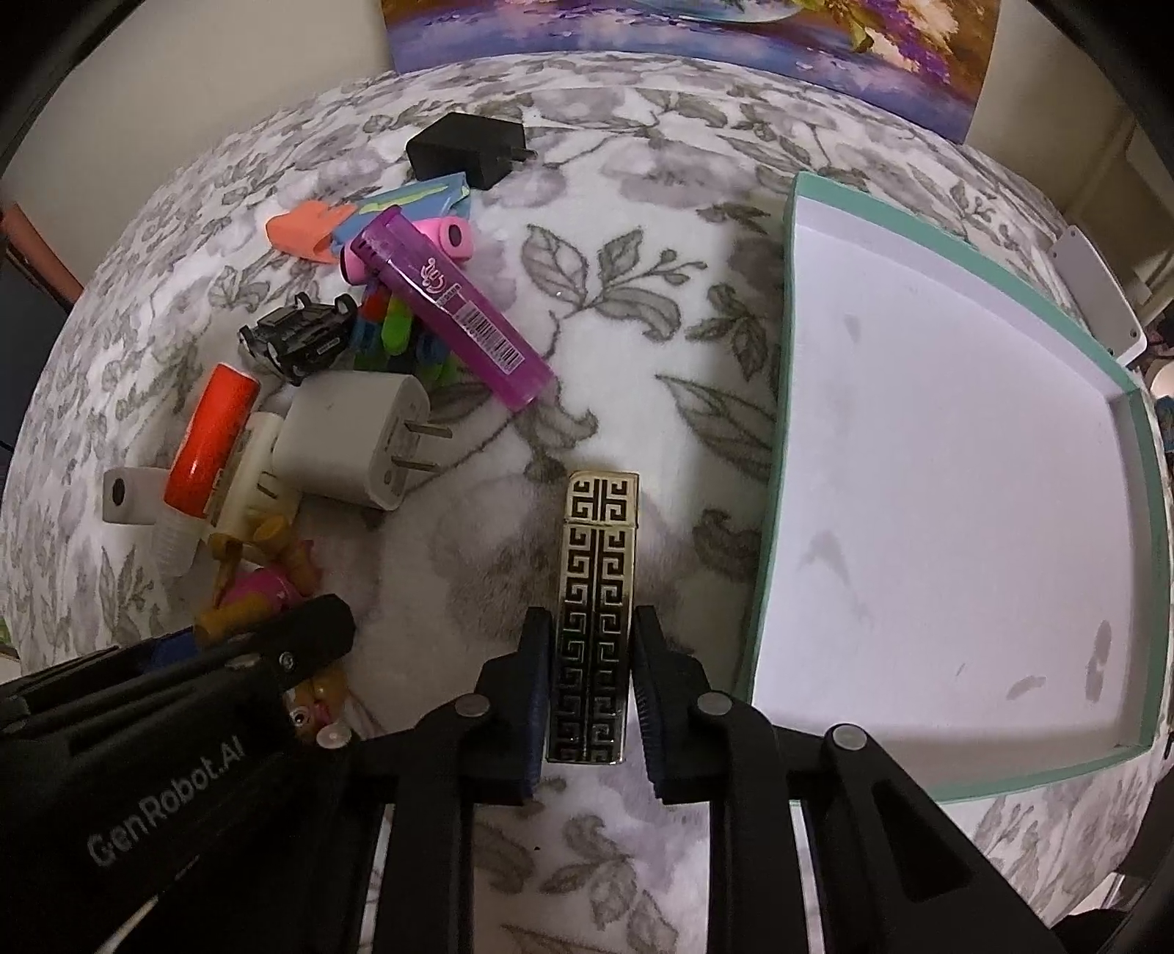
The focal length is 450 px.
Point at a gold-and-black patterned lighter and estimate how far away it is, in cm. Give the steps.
Pixel: (588, 687)
Edges: (558, 615), (629, 619)
Span in the image = √((629 − 558)² + (619 − 615)²) = 71 px
True span ≈ 1.8 cm
Distance from the camera = focal length × true span ÷ span in the image = 450 × 1.8 ÷ 71 = 11.4 cm
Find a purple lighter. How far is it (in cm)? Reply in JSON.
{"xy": [409, 263], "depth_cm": 11.4}
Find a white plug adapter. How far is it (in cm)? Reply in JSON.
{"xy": [352, 428], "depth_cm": 12.2}
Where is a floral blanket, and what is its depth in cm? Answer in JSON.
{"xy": [629, 249], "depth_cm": 16.7}
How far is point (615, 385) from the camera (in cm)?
14.9
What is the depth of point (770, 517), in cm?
11.2
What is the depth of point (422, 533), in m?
0.139
